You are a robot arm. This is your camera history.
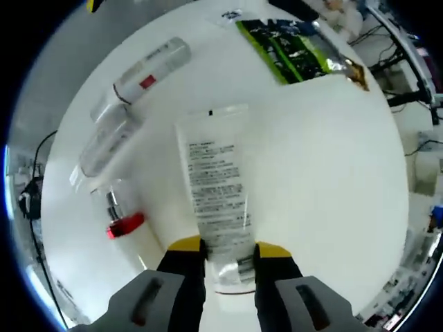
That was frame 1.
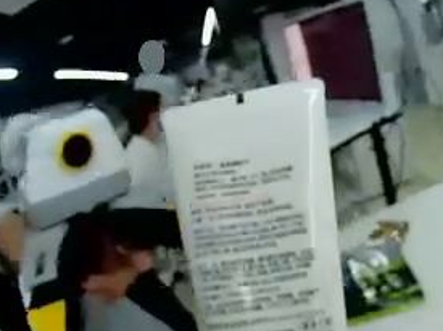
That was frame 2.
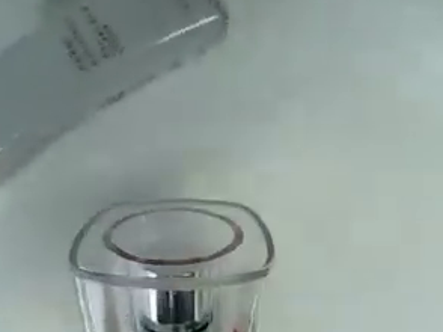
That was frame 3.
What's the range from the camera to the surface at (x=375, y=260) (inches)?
Roughly 4.9 inches.
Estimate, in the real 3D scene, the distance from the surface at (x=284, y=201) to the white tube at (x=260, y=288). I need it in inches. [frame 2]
Estimated: 1.0 inches.
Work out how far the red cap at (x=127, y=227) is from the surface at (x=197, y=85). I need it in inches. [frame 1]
About 5.8 inches, straight-line.
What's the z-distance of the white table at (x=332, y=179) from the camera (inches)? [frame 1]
The camera is 5.5 inches from the white table at (x=332, y=179).
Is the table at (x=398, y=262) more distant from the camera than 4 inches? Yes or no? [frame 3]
Yes.
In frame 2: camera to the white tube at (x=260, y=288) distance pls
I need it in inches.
Looks like 3.6 inches.
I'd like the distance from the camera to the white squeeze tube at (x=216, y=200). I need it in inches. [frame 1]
Roughly 3.8 inches.
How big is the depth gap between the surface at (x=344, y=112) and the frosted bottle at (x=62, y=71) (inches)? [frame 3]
Estimated 1.8 inches.
